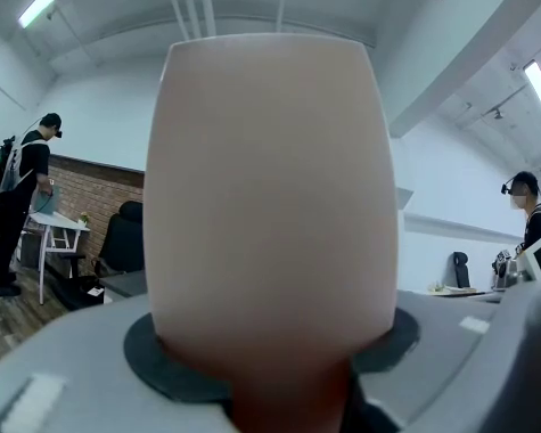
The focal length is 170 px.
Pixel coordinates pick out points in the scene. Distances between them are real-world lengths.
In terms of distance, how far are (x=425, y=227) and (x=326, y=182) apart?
7.369 feet

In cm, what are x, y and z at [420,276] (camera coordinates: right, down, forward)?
(160.9, 69.9, 146.4)

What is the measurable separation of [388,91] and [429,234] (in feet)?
5.313

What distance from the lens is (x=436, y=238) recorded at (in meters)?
1.509

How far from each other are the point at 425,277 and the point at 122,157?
3373 mm

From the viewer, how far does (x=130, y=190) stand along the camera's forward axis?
4.611ft

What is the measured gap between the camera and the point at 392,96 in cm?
116.8

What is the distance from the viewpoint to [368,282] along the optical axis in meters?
0.067

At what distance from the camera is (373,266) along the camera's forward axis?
66mm

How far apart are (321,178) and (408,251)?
6.608 ft

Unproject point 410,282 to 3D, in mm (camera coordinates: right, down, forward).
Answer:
(1436, 724, 1443)

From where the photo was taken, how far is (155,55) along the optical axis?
4.907 feet

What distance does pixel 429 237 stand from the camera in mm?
1515

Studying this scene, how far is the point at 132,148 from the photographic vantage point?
133.6 cm

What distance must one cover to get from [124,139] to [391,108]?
103.82 inches

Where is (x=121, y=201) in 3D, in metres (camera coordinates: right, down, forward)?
(-1.454, -0.112, 1.386)

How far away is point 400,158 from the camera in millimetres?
1272

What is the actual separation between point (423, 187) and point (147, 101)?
124.54 inches
